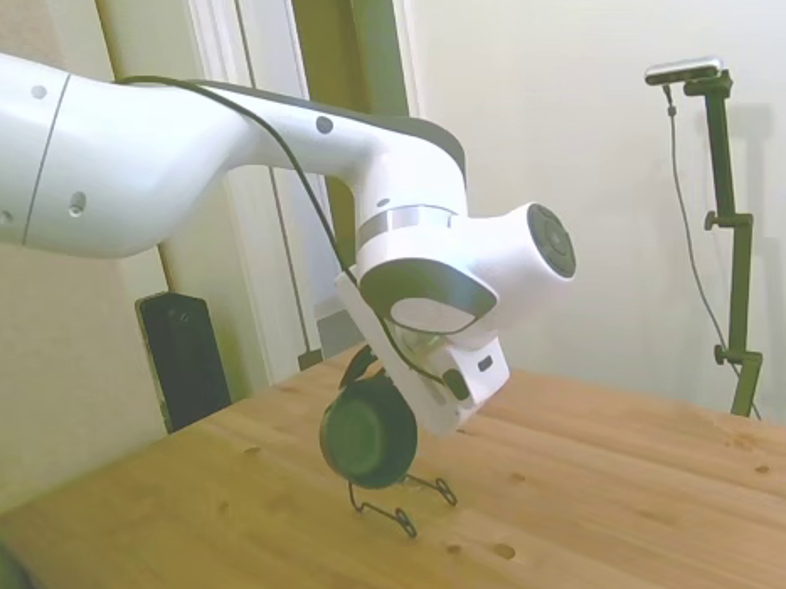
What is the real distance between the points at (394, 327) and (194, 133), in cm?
30.1
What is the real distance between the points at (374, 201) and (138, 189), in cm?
18.0
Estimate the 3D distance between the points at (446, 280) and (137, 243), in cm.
20.9
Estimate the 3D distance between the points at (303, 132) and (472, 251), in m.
0.158
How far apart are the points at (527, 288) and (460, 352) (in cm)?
11.2
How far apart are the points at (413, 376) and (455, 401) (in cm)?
5.9
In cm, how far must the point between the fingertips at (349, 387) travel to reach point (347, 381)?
2.4
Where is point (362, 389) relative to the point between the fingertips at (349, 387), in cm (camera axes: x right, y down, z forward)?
2.1, -0.4, -3.2
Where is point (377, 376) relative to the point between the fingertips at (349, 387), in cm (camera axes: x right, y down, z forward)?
4.0, -2.3, -5.4
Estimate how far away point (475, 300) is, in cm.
51.9
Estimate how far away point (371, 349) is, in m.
0.706
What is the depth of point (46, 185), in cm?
36.6
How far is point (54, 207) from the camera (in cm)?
37.3
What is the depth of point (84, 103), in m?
0.381
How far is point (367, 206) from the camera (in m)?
0.530
